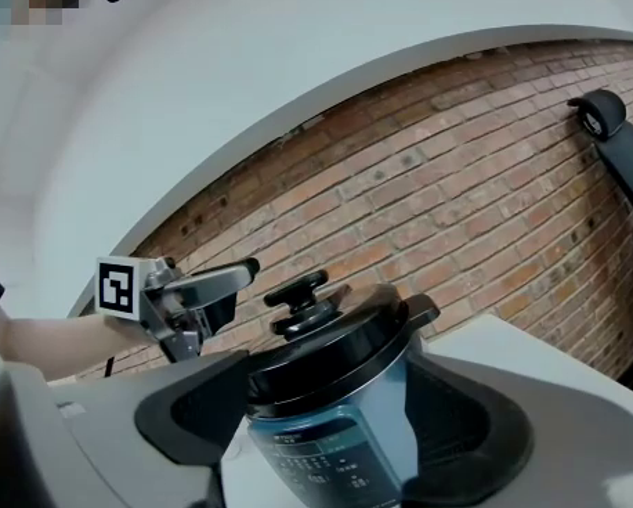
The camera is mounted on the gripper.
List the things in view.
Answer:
Cooker, grippers, square marker, arm, white surface, brick wall
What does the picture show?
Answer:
A wide-angle wrist or hand-held gripper view of a blue electric cooker with a black lid on a white surface, with another gripper beside it and a brick wall behind.
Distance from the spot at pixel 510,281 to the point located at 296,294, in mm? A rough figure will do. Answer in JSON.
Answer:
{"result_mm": 558}
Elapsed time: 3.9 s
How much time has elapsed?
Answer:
3.9 s
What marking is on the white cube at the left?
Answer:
A black-and-white square code pattern
